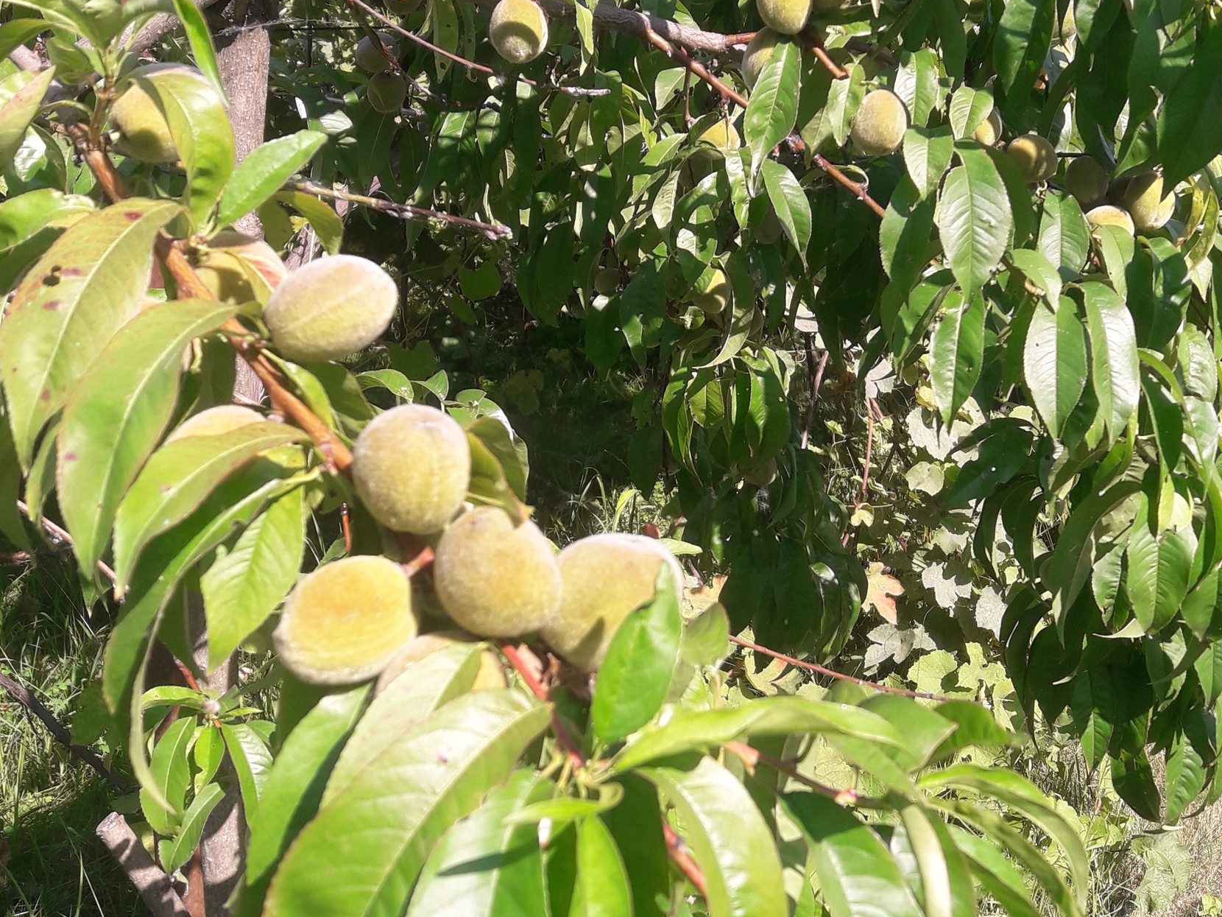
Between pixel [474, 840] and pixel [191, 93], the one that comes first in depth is pixel [474, 840].
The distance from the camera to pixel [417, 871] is 413 millimeters.
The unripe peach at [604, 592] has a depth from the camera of 502 millimeters.
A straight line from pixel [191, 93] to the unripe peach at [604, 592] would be 221 millimeters long.
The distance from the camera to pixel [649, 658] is 446 millimeters.
